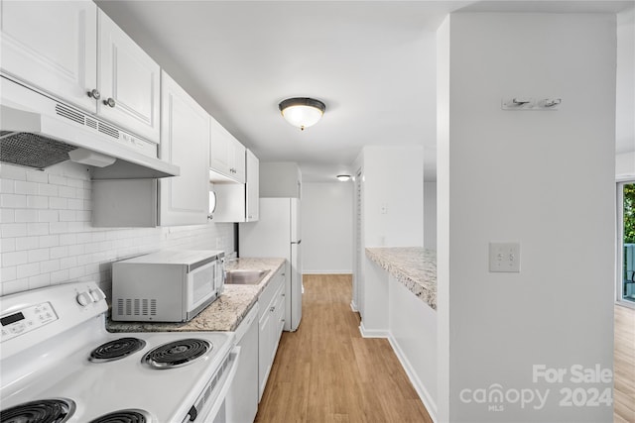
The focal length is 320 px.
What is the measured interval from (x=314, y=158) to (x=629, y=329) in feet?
15.0

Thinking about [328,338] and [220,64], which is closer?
[220,64]

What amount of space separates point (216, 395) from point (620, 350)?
14.3 ft

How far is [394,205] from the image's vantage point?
3.82 m

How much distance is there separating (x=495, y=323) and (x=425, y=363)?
1.36 meters

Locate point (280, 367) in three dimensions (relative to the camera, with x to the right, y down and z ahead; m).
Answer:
(-0.35, 1.48, 3.00)

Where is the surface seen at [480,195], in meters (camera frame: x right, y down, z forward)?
(0.67, -0.06, 1.29)

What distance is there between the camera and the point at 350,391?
259cm

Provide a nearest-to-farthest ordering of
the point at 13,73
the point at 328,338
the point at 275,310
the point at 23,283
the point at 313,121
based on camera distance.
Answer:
1. the point at 13,73
2. the point at 23,283
3. the point at 313,121
4. the point at 275,310
5. the point at 328,338

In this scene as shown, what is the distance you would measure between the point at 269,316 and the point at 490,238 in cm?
197

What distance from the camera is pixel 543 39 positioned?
130 centimetres

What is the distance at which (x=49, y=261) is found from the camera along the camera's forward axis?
126cm

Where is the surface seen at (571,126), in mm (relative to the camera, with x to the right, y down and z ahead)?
(1042, -351, 1300)

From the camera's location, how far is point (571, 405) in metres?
1.29

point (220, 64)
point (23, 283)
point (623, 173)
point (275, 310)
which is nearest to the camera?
point (23, 283)

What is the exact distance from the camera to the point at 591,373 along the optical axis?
1279 mm

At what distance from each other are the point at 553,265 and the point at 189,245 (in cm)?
238

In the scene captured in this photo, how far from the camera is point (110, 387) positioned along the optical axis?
1027mm

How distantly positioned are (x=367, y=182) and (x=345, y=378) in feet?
6.93

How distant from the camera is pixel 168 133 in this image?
157cm

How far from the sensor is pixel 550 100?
50.4 inches

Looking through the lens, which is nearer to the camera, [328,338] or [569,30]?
[569,30]
